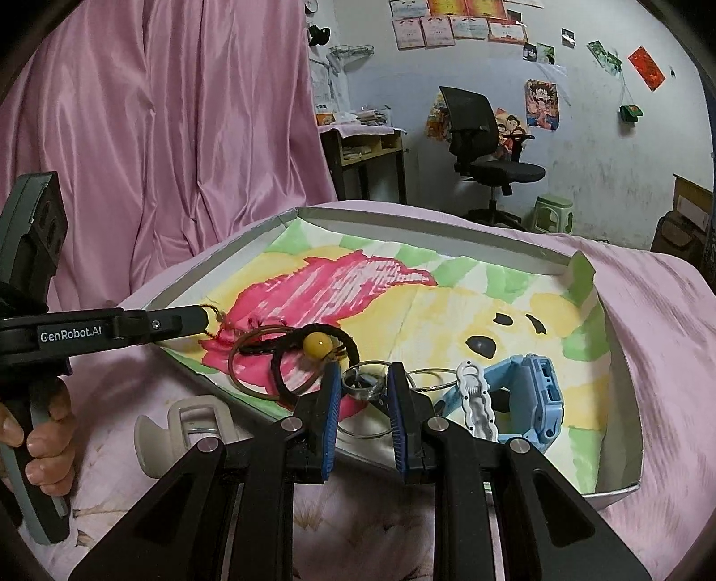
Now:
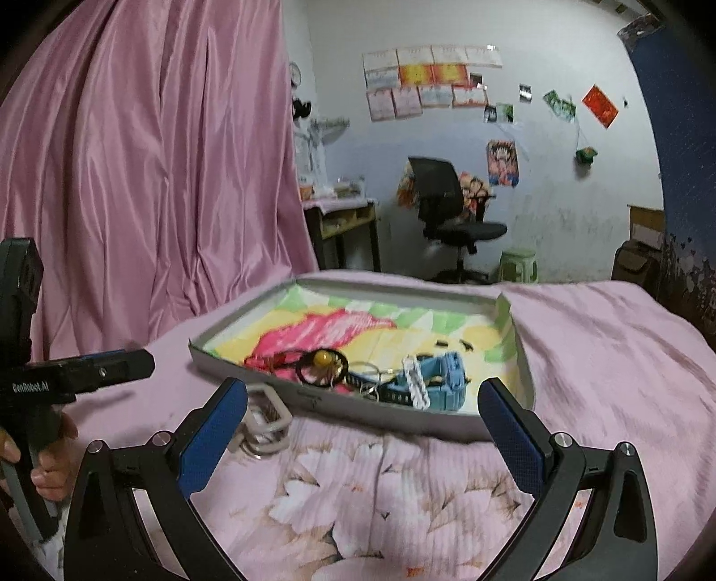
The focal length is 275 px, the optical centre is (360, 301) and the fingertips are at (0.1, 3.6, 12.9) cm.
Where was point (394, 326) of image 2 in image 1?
[432, 283]
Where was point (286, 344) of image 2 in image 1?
[271, 308]
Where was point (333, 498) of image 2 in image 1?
out of view
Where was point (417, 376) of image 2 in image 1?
[482, 405]
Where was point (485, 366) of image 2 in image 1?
[564, 364]
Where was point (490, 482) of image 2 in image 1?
out of view
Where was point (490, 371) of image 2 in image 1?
[572, 375]
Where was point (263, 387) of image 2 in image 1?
[214, 404]
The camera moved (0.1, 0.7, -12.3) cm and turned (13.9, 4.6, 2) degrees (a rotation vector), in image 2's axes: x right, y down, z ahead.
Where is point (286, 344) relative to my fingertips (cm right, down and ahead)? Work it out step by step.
Same point in image 1: (271, 308)
Lens distortion: small
Corrected for the turn = (271, 308) rotated by (-13.9, -4.6, -2) degrees = (243, 382)
Disparity in x = 243 - 286 = -43 px
Pixels from centre = 243 - 360 = -117 px
Depth = (focal length * move right - pixels from centre * move ahead) / disparity = (275 * 0.1 - (-117) * (-12.3)) / (-43) = (27.5 - 1439.1) / (-43) = -1411.6 / (-43) = 32.8 cm
Right of the camera: about -9.1 cm
Down from the camera: about 5.4 cm
From the fingertips = (right, down, depth) - fingertips = (-9.1, 5.4, 32.8) - (0.1, 3.6, 12.9) = (-9.2, 1.8, 19.9) cm
Between the fingers? no
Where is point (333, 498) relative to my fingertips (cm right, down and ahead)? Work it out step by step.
Same point in image 1: out of view, so can't triangulate
Depth by eye: about 14.3 cm
Right of the camera: about -1.7 cm
Down from the camera: about 12.7 cm
From the fingertips = (right, down, depth) - fingertips = (-1.7, 12.7, 14.3) - (0.1, 3.6, 12.9) = (-1.8, 9.1, 1.4) cm
Between the fingers? no
